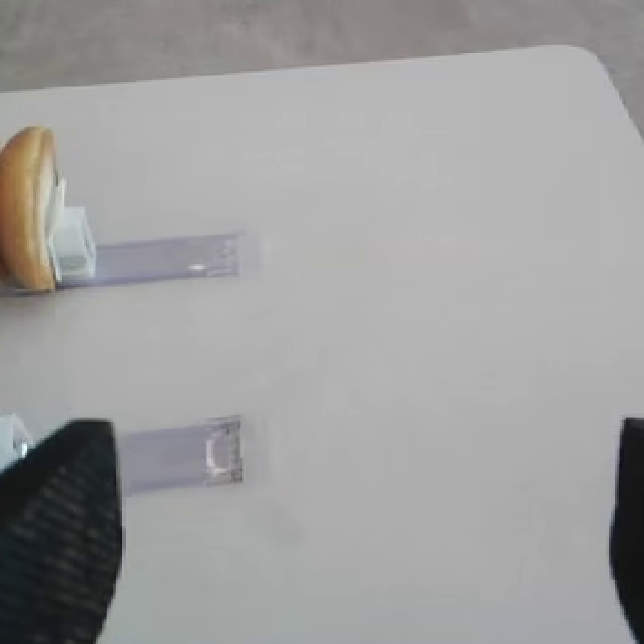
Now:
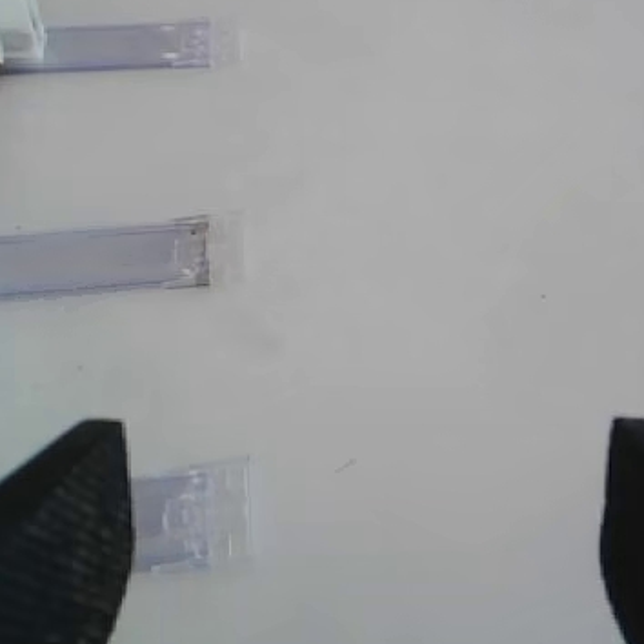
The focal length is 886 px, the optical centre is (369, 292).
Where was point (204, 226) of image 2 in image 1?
[237, 425]
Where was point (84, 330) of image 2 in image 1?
[135, 527]
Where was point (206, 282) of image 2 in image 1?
[239, 478]
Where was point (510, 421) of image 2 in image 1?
[507, 600]
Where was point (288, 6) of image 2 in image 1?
[303, 214]
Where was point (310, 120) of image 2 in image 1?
[324, 321]
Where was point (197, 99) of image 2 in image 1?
[227, 305]
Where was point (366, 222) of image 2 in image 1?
[376, 415]
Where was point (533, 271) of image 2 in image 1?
[523, 457]
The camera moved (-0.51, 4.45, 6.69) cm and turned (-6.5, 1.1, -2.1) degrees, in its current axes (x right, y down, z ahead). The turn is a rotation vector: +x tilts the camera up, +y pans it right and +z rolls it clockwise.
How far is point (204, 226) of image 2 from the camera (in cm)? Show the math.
In image 1: (237, 425)
Lens distortion: small
Corrected for the turn = (237, 425) rotated by (6.5, -1.1, 2.1) degrees = (218, 319)
Disparity in y = 319 - 226 = 93 px
Pixels from centre = 319 - 292 = 27 px
Depth = (focal length * move down - pixels from centre * move ahead) / disparity = (886 * 4.45 - 27 * 6.69) / 93 = (3942.7 - 180.63) / 93 = 3762.07 / 93 = 40.5 cm
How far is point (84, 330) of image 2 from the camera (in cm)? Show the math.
In image 1: (135, 527)
Lens distortion: small
Corrected for the turn = (135, 527) rotated by (6.5, -1.1, 2.1) degrees = (116, 414)
Disparity in y = 414 - 330 = 84 px
Pixels from centre = 414 - 292 = 122 px
Depth = (focal length * move down - pixels from centre * move ahead) / disparity = (886 * 4.45 - 122 * 6.69) / 84 = (3942.7 - 816.18) / 84 = 3126.52 / 84 = 37.2 cm
